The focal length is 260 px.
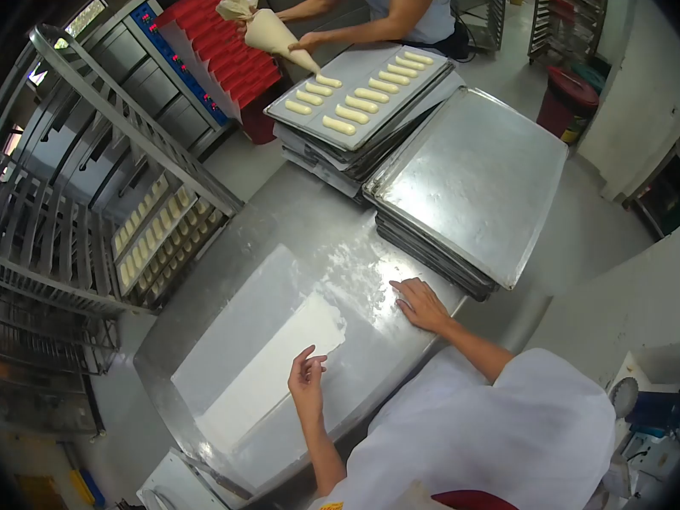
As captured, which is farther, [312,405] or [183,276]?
[183,276]

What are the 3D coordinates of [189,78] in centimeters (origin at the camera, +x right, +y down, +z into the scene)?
(-113.9, -132.6, 139.0)

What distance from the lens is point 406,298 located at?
55.1 cm

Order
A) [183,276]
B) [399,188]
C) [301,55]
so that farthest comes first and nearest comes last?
[183,276], [301,55], [399,188]

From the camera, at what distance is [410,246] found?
59.6 centimetres

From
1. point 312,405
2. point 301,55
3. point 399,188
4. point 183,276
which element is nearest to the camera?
point 312,405

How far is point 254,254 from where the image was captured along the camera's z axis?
0.737m

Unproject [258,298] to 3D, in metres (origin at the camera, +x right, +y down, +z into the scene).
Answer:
(-0.220, 0.118, 0.682)

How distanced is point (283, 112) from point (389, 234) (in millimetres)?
422

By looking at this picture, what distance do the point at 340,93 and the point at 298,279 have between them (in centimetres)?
50.3

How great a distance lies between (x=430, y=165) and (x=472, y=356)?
0.397m

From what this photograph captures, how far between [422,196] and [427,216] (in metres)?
0.044

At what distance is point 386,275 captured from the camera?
631mm

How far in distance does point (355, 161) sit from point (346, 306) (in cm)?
33.9

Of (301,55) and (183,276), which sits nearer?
(301,55)

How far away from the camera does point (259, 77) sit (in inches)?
53.21

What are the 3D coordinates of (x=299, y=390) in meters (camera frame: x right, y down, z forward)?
(-0.072, 0.238, 0.412)

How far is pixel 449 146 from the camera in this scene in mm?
516

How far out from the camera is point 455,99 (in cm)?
55.3

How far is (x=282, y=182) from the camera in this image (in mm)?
806

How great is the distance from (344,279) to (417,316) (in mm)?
204

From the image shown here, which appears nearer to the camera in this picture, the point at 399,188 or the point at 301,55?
the point at 399,188

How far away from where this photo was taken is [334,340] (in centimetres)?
59.3
